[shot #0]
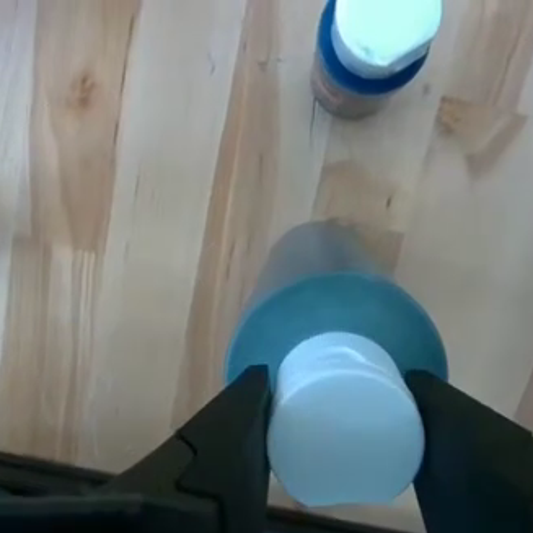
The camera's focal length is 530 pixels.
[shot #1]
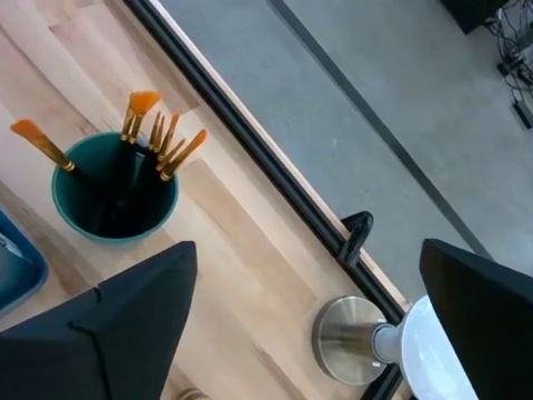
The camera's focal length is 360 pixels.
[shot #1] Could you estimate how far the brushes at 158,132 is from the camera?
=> 0.275 m.
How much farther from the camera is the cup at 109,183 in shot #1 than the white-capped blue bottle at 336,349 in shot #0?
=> 0.208 m.
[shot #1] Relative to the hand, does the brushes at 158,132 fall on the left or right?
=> Left.
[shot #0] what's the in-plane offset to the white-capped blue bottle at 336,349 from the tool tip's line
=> 0.001 m to the left; 0.013 m up.
